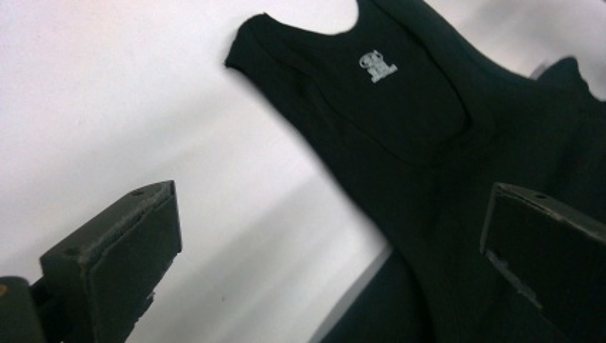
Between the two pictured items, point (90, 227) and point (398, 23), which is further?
point (398, 23)

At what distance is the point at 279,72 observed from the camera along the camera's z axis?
213 mm

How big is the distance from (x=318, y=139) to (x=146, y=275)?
143mm

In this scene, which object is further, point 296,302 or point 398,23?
point 398,23

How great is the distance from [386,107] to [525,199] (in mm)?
160

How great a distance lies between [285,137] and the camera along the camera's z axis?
19.9 centimetres

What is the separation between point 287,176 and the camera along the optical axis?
0.189 meters

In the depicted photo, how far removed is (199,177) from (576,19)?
0.473 metres

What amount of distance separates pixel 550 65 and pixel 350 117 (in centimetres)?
25.8

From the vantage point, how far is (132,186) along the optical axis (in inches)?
6.40

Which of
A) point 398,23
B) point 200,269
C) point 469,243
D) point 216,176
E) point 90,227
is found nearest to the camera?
point 90,227

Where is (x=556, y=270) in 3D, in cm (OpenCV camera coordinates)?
(5.6, 2.2, 6.8)

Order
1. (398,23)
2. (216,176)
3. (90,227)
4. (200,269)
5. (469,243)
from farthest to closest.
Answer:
1. (398,23)
2. (469,243)
3. (216,176)
4. (200,269)
5. (90,227)

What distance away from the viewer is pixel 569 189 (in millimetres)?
247

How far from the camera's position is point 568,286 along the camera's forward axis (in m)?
0.065

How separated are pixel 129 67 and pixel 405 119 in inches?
7.38

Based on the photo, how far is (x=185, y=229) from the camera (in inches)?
6.34

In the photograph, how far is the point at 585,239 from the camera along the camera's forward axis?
0.063 meters

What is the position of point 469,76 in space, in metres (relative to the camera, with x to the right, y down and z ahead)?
(0.144, -0.083, 0.267)

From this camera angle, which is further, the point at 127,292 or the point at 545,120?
the point at 545,120

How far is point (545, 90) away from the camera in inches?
11.41

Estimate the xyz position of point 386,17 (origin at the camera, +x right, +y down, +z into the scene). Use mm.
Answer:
(73, -135, 270)

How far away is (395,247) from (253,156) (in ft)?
0.333

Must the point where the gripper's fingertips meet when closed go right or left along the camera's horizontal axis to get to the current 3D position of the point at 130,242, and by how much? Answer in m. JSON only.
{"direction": "left", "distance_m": 0.046}

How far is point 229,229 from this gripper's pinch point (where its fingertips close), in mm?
77

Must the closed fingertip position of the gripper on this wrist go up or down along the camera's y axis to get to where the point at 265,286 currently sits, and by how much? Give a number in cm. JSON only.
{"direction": "down", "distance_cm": 5.2}

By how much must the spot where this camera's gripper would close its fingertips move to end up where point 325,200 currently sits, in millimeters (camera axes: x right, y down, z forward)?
(4, 10, 75)
